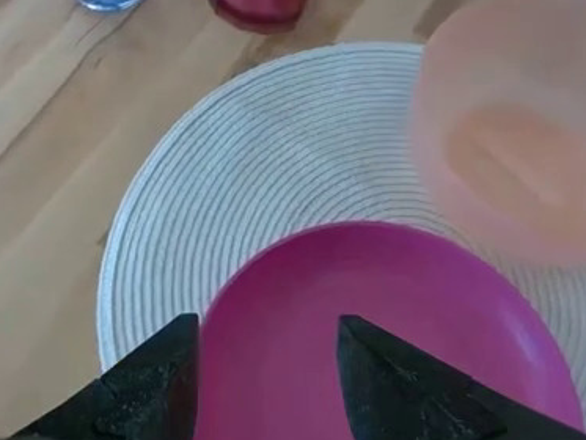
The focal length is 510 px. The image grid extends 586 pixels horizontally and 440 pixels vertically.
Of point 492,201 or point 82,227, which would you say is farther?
point 492,201

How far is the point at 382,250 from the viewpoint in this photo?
303mm

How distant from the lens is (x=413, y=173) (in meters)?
0.349

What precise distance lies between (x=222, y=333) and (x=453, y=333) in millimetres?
130

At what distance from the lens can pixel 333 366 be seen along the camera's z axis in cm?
28.1

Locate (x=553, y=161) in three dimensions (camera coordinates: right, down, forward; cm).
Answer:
(16.9, -3.8, 36.2)

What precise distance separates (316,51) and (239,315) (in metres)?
0.211

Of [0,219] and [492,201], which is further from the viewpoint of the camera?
[492,201]

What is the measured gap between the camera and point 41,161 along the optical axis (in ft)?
1.052

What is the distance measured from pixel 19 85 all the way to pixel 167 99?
107 millimetres

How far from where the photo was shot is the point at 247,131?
1.135 ft

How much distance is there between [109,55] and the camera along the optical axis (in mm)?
363

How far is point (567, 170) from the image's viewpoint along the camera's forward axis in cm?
36.0

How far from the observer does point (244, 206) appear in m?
0.321

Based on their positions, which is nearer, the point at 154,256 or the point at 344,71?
the point at 154,256

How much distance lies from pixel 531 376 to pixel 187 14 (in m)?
0.333

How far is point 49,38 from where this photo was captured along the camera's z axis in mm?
364

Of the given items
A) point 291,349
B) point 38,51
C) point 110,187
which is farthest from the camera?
point 38,51

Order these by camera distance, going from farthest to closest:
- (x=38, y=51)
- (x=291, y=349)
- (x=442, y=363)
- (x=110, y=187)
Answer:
(x=38, y=51), (x=110, y=187), (x=291, y=349), (x=442, y=363)

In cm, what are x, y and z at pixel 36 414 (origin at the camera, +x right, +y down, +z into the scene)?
(-13.9, 10.5, 25.4)

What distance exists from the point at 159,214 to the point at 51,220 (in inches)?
2.71

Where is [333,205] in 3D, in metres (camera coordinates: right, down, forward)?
(0.024, -0.009, 0.331)

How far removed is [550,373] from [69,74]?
13.92 inches
